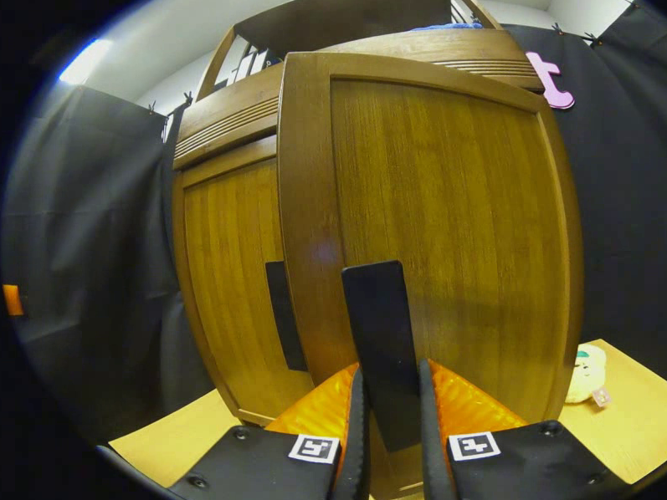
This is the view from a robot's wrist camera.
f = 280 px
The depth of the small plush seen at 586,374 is 32 cm.
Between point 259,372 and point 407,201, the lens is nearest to point 407,201.
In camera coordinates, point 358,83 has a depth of 16 cm.
